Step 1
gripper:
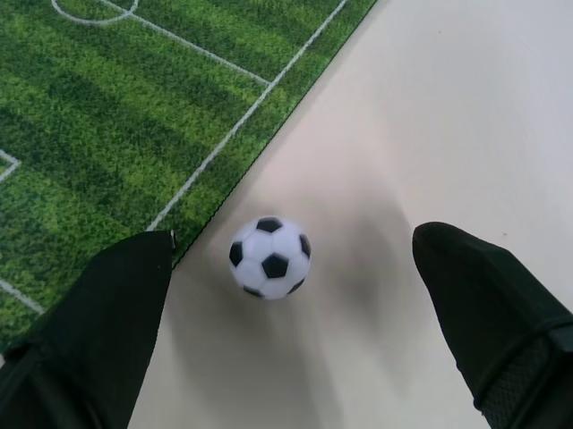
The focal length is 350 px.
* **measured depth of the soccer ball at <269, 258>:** 9.2cm.
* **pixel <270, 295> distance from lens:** 9.6cm.
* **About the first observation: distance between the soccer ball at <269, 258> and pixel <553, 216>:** 11.4cm.
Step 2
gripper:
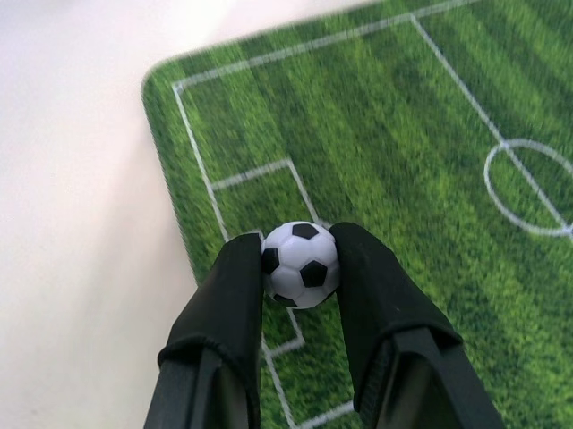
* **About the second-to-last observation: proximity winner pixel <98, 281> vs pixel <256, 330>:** Pixel <98, 281>.
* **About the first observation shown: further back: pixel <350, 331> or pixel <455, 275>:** Pixel <350, 331>.
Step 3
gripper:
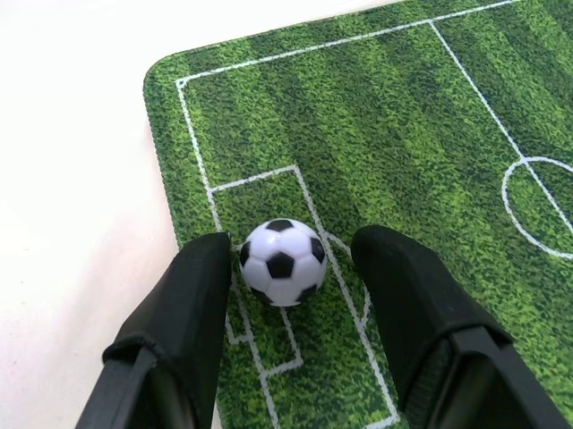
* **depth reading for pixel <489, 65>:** 14.2cm.
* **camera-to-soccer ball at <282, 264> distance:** 8.8cm.
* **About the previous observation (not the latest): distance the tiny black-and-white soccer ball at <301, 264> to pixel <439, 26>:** 14.9cm.
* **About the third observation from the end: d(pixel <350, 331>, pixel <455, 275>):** 4.1cm.
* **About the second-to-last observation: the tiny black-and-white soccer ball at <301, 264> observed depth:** 8.6cm.
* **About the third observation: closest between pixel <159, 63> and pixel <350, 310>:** Pixel <350, 310>.
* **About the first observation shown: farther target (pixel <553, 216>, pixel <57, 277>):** Pixel <553, 216>.
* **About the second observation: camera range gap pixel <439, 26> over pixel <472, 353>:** 5.5cm.
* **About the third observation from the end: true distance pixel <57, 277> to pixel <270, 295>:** 5.8cm.
